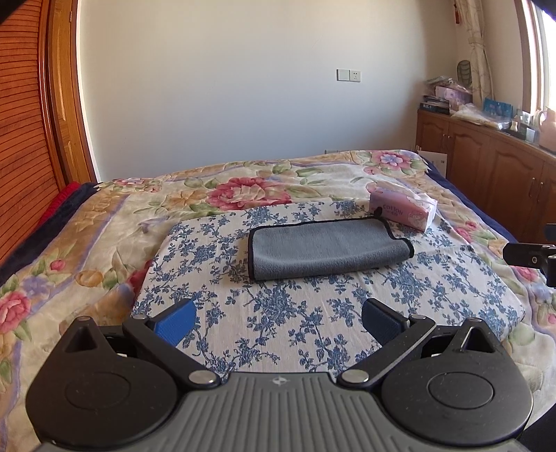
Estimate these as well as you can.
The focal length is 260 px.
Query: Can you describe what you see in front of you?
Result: I see my black gripper over a bed with floral covers, where a grey cloth and a pink pack are lying, with wooden furniture on both sides of the room.
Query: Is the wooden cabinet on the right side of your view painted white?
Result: No, it's brown.
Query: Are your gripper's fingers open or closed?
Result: They are open, with a wide gap between them.
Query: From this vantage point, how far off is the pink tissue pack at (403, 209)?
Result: 50.7 cm.
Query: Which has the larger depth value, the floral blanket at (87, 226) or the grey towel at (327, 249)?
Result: The floral blanket.
